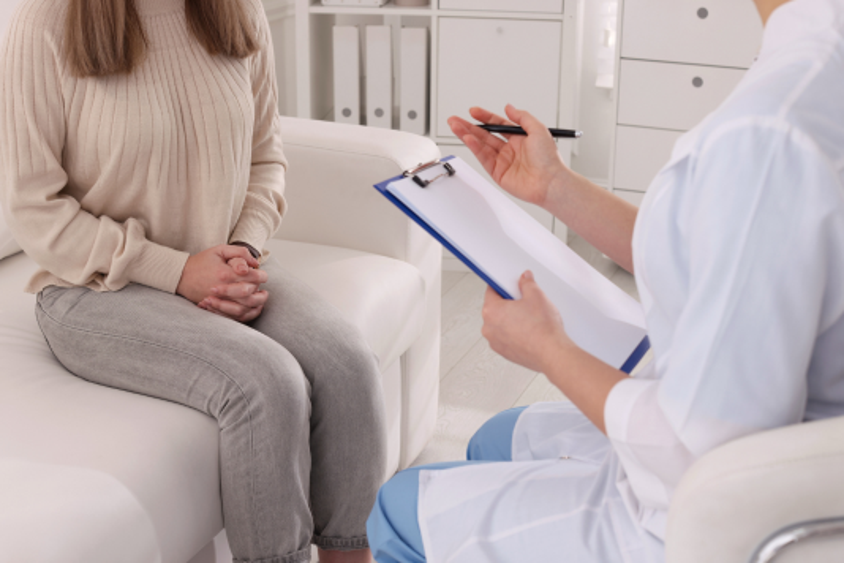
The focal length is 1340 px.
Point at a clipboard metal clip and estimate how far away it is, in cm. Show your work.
Position in the image: (424, 168)
Edge pixels: (405, 176), (452, 168)
Size in pixels = sqrt((452 - 405)**2 + (176 - 168)**2) = 48 px
Real size ~ 5.0 cm
Distance = focal length * real size / size in pixels = 1340 * 5.0 / 48 = 139.6 cm
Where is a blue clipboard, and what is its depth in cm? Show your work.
Position in the image: (479, 271)
Edge pixels: (375, 185), (637, 362)
Size in pixels = sqrt((637 - 375)**2 + (362 - 185)**2) = 316 px
Real size ~ 30.5 cm
Distance = focal length * real size / size in pixels = 1340 * 30.5 / 316 = 129.3 cm
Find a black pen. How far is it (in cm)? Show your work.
Position in the image: (522, 132)
Edge pixels: (479, 125), (582, 135)
Size in pixels = sqrt((582 - 479)**2 + (135 - 125)**2) = 103 px
Real size ~ 10.9 cm
Distance = focal length * real size / size in pixels = 1340 * 10.9 / 103 = 141.8 cm
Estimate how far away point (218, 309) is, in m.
1.526
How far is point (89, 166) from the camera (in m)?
1.529
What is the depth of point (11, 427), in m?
1.365
